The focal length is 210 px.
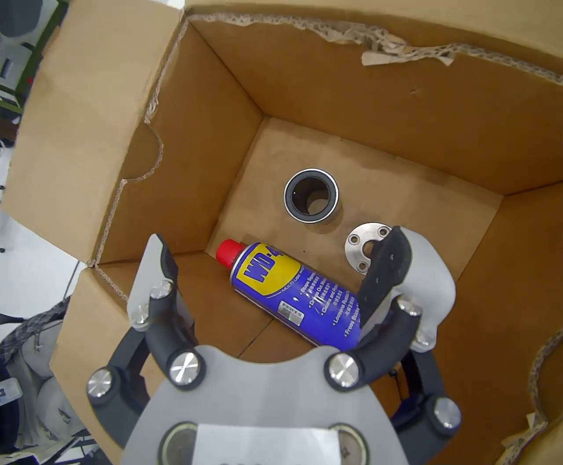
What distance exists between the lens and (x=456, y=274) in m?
0.205

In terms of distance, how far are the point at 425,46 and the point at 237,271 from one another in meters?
0.227

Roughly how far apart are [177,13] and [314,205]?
22.3 cm

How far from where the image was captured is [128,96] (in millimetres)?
168

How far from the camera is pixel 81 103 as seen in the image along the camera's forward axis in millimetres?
173

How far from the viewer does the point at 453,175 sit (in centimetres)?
20.8

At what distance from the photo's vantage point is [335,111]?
196mm

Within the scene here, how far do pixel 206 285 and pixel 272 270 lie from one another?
82 mm

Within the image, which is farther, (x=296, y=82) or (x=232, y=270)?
(x=232, y=270)

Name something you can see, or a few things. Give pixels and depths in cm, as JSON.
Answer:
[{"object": "spray can", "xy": [298, 298], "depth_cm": 20.2}, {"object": "box", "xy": [352, 87], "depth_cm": 15.0}]

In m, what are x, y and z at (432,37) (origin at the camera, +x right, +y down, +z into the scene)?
(0.078, -0.093, 0.093)

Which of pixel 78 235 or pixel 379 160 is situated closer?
pixel 78 235

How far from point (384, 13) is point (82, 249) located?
0.922 feet

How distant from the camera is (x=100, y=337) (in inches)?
6.49

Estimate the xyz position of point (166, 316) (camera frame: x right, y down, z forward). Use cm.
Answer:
(-3.9, 3.3, 7.4)

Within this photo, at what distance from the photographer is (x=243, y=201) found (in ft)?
0.996

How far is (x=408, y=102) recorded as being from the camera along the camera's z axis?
5.48 inches

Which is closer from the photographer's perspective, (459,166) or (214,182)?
(459,166)
